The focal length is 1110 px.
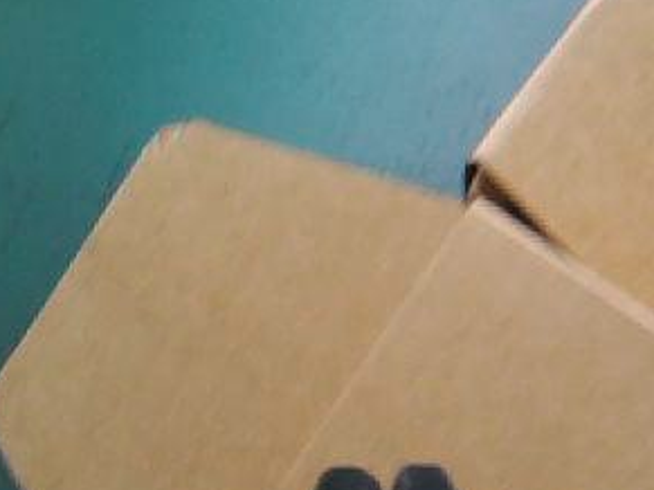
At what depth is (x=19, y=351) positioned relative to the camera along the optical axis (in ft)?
1.181

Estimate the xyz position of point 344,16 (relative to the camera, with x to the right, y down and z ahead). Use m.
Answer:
(0.007, -0.085, 0.412)

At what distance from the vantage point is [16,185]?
1.326 ft

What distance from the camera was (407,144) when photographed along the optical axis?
1.300 feet

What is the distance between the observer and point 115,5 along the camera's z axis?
421 millimetres

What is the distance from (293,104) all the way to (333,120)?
0.053 ft

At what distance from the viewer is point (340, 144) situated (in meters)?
0.398

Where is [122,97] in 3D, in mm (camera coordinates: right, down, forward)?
(-75, -54, 410)

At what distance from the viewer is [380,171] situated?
39.4 centimetres

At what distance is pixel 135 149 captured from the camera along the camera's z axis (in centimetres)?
40.4

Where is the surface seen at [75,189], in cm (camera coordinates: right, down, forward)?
(-9.0, -2.0, 40.2)

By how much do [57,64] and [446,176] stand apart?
15.0 cm

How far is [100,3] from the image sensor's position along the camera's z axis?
42.2 cm

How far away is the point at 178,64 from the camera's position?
0.412 metres
